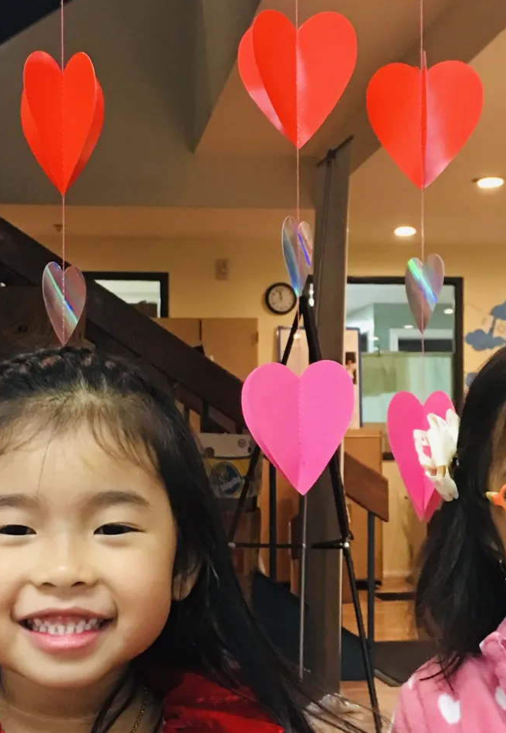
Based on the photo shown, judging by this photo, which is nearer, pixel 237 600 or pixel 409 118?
pixel 237 600

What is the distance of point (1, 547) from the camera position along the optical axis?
0.83 metres

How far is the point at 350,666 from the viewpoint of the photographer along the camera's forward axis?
17.8 ft

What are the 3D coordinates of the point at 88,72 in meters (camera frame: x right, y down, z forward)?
(-0.15, -0.26, 1.14)

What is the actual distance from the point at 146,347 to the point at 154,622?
3933 mm

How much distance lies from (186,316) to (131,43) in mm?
1955

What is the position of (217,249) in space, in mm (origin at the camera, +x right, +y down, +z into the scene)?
(-228, -754, 8221)

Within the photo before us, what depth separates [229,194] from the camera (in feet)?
21.8

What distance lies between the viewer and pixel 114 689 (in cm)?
93

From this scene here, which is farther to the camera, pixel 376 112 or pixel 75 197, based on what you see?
pixel 75 197

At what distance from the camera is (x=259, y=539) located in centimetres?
605

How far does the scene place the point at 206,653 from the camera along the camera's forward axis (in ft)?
3.24

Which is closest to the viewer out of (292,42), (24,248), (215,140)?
(292,42)

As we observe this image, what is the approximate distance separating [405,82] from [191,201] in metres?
5.46

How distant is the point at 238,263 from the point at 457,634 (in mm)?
7296

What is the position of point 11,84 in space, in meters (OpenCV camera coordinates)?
(-1.27, -1.48, 6.79)

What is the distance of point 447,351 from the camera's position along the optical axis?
8.60m

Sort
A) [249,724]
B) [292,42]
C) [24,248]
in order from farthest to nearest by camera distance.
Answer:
1. [24,248]
2. [292,42]
3. [249,724]

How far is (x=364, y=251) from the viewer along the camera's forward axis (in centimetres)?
847

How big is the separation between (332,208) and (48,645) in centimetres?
463

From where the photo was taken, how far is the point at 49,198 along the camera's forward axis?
22.1 ft

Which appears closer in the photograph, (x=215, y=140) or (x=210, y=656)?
(x=210, y=656)

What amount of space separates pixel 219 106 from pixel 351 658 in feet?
8.26
